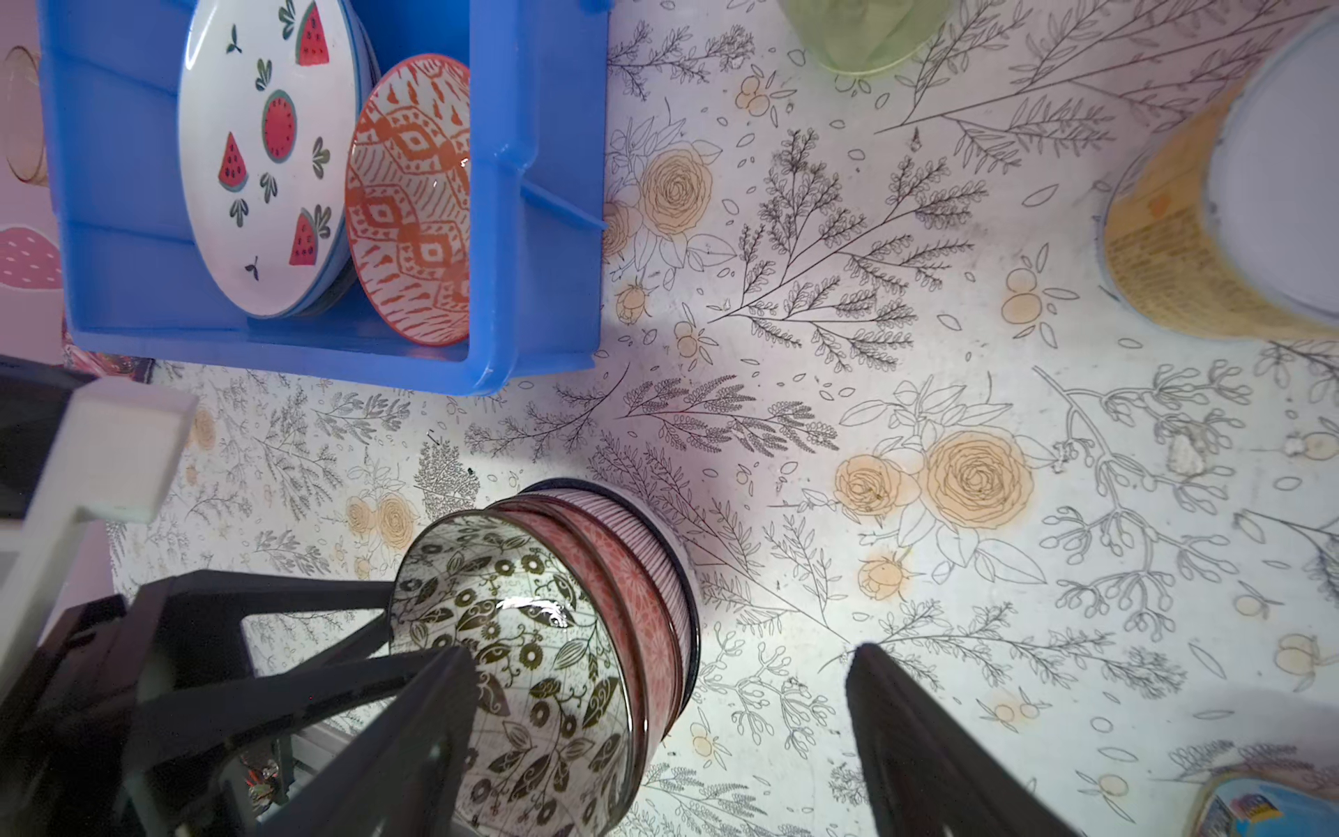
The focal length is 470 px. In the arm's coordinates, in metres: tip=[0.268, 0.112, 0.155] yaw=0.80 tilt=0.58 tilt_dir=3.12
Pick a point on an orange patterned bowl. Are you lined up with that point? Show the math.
Orange patterned bowl: at (412, 202)
Spot straight below the gripper: (779, 502)
Gap right in the picture ~ -0.190 m
Gap up in the picture ~ 0.146 m
Picture right, in the arm's axes = (cos(yaw), sin(yaw)) = (cos(0.80), sin(0.80)) = (0.697, 0.717)
Picture up, in the arm's axes = (-sin(yaw), cos(yaw)) = (-0.717, 0.697)
Move = gap right * picture right + gap up * picture up = -0.190 * (0.697, 0.717) + 0.146 * (-0.717, 0.697) = (-0.237, -0.034) m
Target = tip + move = (0.268, 0.112) + (-0.237, -0.034) = (0.031, 0.078) m
Length of the move = sqrt((-0.237)**2 + (-0.034)**2) = 0.239 m
Lined up (within 0.02 m)? 0.239 >= 0.02, so no
